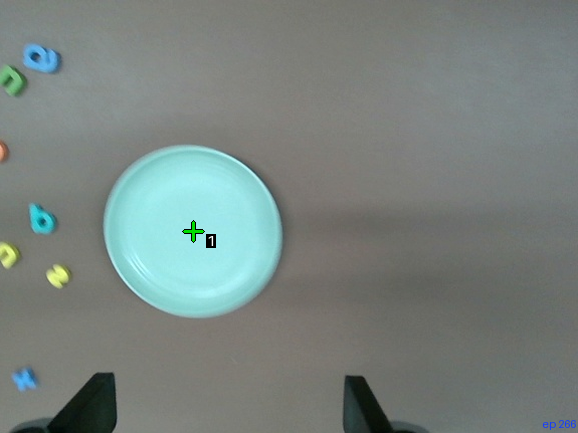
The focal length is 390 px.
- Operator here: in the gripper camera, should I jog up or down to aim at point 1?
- Up.
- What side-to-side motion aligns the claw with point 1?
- Left by 64 mm.
